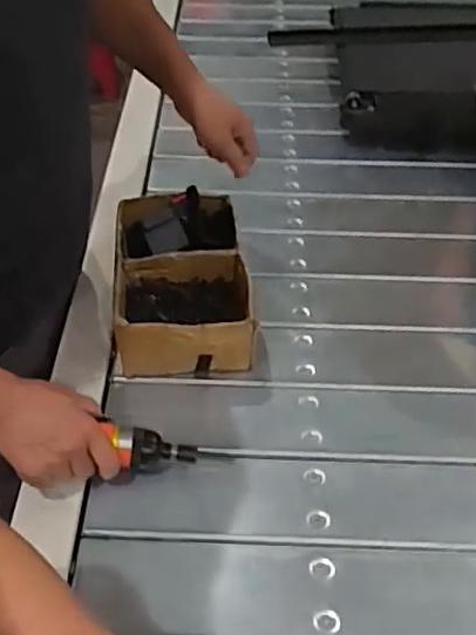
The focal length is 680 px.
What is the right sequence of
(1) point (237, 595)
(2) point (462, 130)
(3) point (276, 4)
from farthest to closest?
1. (3) point (276, 4)
2. (2) point (462, 130)
3. (1) point (237, 595)

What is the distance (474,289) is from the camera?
96.2cm

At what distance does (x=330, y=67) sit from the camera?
1.49 meters

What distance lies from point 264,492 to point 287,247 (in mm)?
415

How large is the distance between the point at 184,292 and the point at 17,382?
0.28 meters

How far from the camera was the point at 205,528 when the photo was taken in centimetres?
65.1

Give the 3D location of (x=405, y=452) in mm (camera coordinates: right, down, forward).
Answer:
(179, 146, 730)

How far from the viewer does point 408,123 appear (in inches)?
48.74

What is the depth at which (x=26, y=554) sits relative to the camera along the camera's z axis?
38.2 cm

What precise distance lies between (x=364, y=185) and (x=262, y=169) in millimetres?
172

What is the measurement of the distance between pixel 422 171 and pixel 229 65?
0.60 metres

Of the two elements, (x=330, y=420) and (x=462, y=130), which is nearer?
(x=330, y=420)

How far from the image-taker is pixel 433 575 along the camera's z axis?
2.056 ft

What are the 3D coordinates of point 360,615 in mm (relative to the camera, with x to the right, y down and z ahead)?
(109, 265, 592)

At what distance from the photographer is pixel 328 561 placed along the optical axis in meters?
0.63

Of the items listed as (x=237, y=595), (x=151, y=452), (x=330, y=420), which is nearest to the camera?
(x=237, y=595)

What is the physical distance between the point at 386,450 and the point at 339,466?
5.6cm

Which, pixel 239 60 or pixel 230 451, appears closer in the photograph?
pixel 230 451

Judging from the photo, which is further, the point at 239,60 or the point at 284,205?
the point at 239,60

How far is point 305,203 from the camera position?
1.10 meters

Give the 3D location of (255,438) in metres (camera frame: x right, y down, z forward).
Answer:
(0.018, 0.132, 0.729)

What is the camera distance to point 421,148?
121.9cm

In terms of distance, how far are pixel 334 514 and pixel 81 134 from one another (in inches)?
17.29
